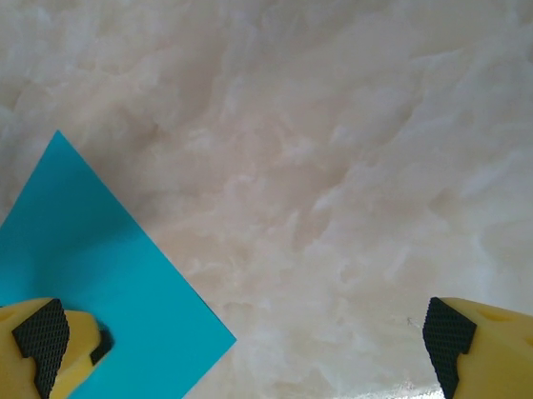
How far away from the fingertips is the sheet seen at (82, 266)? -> 21.0 cm
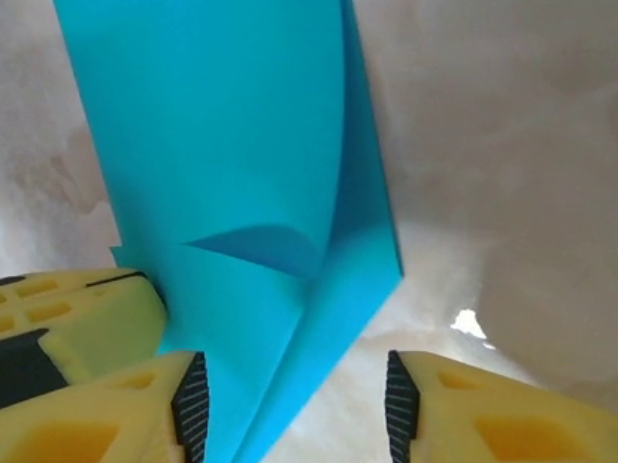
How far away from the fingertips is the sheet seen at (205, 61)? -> 6.8 cm
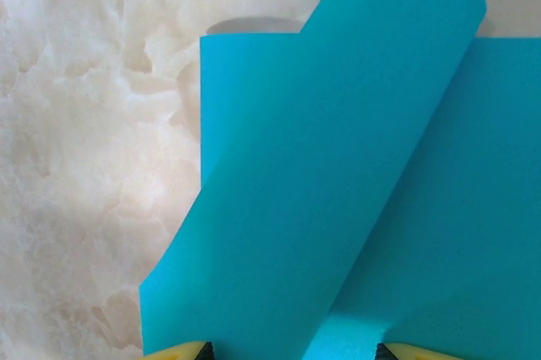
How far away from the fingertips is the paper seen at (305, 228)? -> 3.5 cm
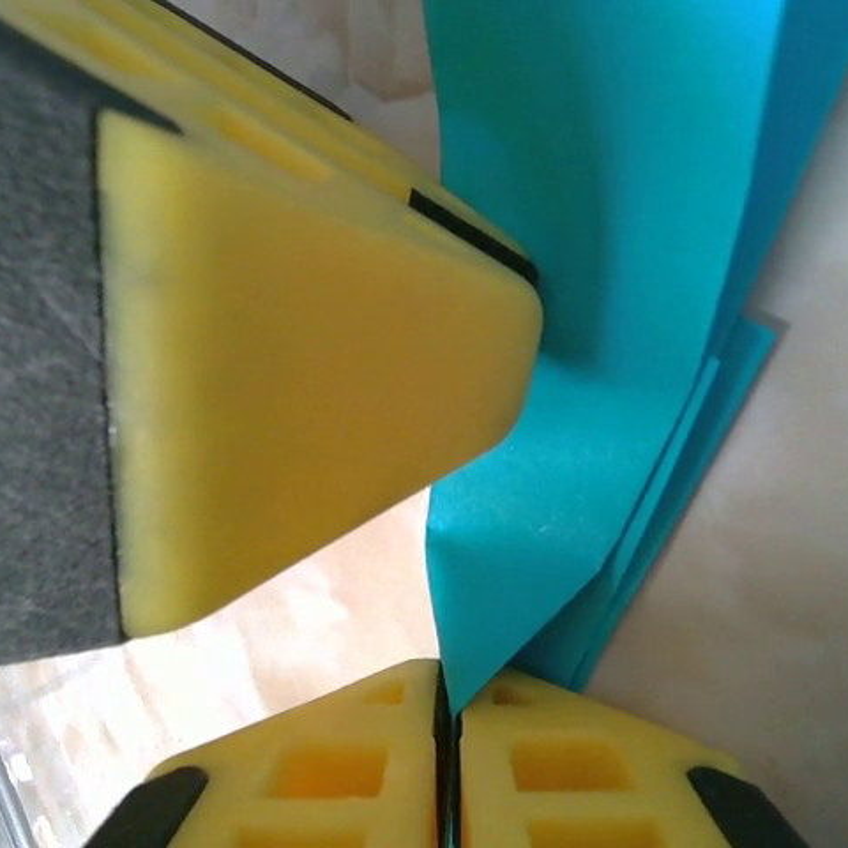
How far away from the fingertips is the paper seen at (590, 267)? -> 5.8 cm
